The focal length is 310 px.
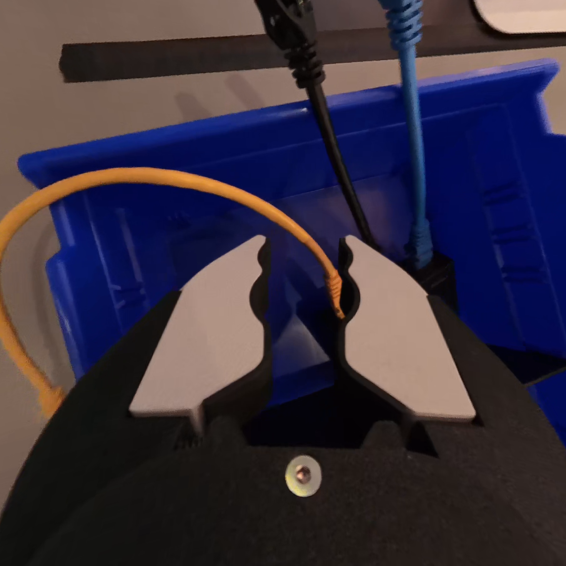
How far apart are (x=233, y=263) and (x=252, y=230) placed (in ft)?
0.341

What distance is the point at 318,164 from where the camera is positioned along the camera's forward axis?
164 mm

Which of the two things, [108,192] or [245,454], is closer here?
[245,454]

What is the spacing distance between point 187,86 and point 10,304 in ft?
0.569

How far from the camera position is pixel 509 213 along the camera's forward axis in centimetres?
15.7

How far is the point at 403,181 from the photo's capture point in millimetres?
216

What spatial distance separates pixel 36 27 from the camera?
193 millimetres

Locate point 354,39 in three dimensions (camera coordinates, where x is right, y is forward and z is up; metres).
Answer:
(0.053, 0.211, 0.180)

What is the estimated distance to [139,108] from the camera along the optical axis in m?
0.201

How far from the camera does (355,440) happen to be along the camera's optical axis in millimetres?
147

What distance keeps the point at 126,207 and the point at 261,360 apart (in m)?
0.120

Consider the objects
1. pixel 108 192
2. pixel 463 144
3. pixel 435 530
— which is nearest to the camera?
pixel 435 530

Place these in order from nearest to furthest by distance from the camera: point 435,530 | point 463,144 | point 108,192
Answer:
point 435,530 → point 108,192 → point 463,144

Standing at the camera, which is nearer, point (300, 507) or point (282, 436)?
point (300, 507)

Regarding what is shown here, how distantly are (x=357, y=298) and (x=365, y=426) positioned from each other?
3.4 cm

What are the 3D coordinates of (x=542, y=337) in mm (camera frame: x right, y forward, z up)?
(143, 162, -29)

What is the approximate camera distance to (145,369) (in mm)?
74

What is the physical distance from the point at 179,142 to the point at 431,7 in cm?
24.6

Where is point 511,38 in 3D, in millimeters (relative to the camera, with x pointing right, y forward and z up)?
(186, 222, 199)

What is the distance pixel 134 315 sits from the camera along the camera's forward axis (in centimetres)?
14.2

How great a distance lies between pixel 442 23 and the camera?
0.708 ft

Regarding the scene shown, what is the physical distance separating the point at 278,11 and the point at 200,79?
15.0 centimetres
